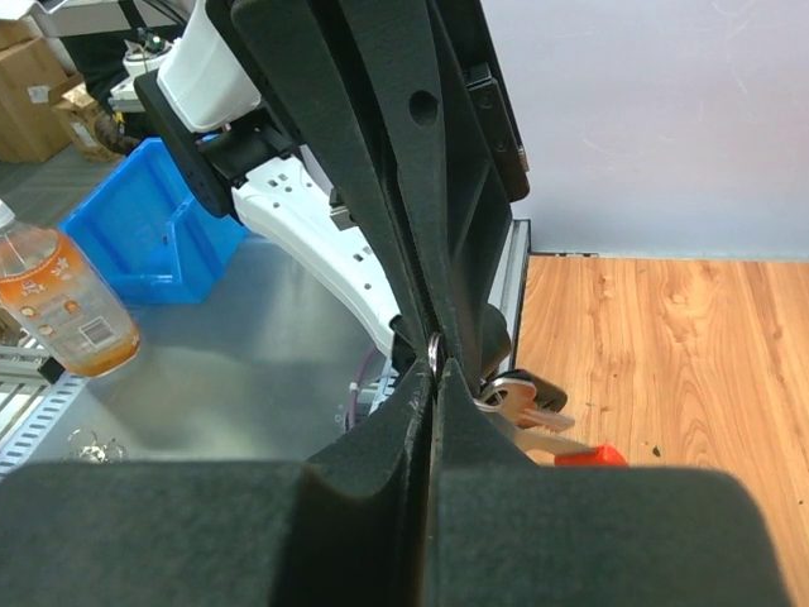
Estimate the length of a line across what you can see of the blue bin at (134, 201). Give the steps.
True size ≈ 19.5 cm
Edges: (104, 181), (209, 290)
Size in pixels = √((209 − 104)² + (290 − 181)²) = 151 px
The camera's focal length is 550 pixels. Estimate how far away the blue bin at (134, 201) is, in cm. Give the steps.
Depth = focal length × true size ÷ size in pixels = 550 × 19.5 ÷ 151 = 71.0 cm
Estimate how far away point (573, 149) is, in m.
0.63
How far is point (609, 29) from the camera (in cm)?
53.8
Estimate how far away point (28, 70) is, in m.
2.81
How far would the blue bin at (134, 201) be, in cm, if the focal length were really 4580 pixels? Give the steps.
Depth = focal length × true size ÷ size in pixels = 4580 × 19.5 ÷ 151 = 591.5 cm
